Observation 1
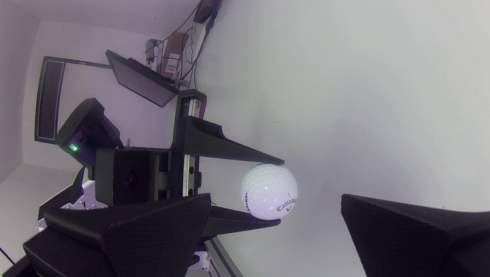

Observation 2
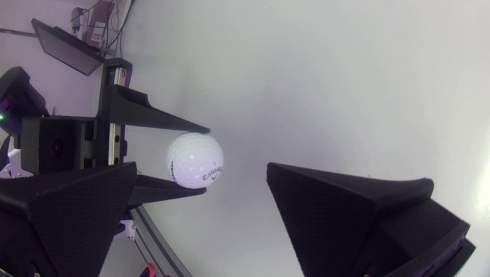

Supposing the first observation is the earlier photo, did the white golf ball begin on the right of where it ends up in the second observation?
yes

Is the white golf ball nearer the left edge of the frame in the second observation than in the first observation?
yes

